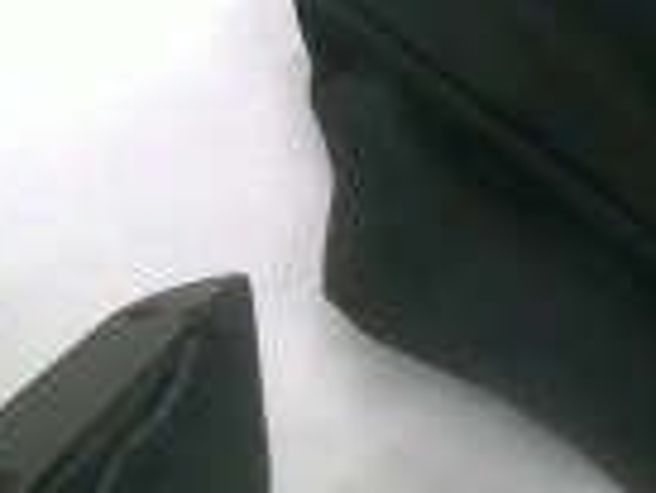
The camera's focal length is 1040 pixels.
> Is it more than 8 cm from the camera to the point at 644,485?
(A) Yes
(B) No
A
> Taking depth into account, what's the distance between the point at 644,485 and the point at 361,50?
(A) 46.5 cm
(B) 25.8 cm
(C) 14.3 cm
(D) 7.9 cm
D
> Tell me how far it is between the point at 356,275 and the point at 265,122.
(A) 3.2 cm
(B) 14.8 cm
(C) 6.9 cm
A
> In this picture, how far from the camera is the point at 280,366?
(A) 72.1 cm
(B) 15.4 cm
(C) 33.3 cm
B
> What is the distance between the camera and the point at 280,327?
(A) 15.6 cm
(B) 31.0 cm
A
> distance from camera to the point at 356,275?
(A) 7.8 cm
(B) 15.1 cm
B
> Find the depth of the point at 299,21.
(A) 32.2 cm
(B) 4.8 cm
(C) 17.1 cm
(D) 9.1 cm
C
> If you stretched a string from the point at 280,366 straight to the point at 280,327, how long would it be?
0.6 cm
